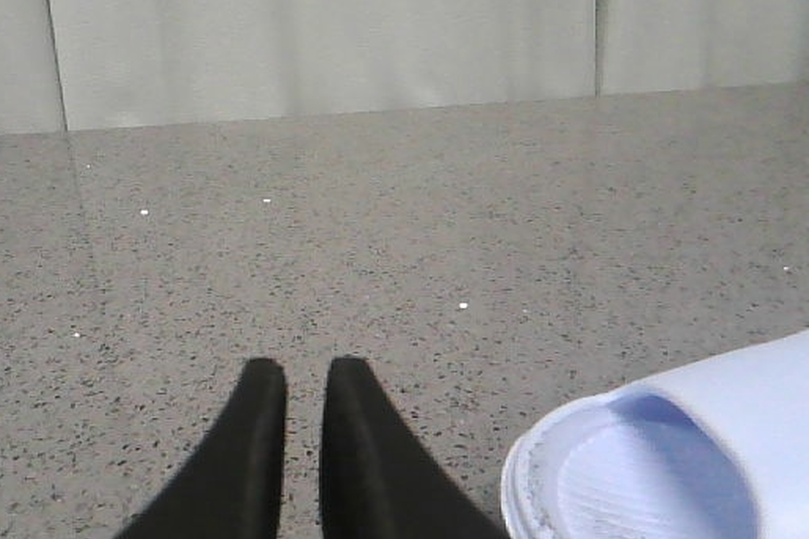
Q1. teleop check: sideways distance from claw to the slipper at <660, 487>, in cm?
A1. 9.5cm right, roughly.

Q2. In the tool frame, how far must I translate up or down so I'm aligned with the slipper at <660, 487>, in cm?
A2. Move the gripper 7.3cm down.

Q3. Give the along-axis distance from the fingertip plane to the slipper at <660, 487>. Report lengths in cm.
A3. Roughly 6.8cm ahead of the tips.

